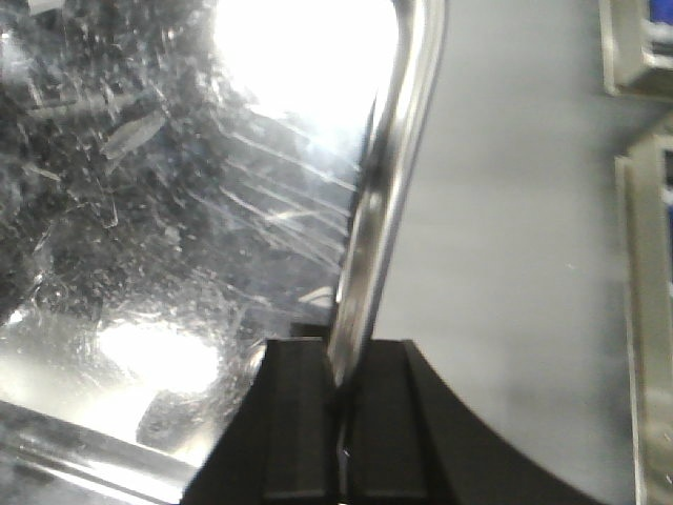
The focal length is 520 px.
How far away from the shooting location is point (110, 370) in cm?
17.2

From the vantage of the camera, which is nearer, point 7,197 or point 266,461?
point 266,461

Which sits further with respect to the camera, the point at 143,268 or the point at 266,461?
the point at 143,268

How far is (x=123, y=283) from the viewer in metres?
0.17

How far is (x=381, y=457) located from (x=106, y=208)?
13.1cm

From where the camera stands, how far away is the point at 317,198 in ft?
0.55

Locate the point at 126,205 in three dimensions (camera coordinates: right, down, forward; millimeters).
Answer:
(-69, -10, 171)

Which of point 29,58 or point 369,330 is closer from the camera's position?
point 369,330

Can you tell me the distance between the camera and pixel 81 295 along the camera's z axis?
171 millimetres

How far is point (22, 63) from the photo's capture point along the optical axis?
0.559ft

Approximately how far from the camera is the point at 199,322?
168mm

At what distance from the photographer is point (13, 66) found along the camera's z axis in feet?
0.56

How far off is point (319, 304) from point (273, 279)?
1.7 centimetres

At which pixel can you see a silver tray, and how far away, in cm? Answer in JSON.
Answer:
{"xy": [158, 179], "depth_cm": 17.1}

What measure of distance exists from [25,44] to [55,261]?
0.235 ft

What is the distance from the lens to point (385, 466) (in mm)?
77

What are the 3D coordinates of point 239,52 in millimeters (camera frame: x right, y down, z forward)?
(-31, -59, 167)

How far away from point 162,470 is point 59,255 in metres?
0.08
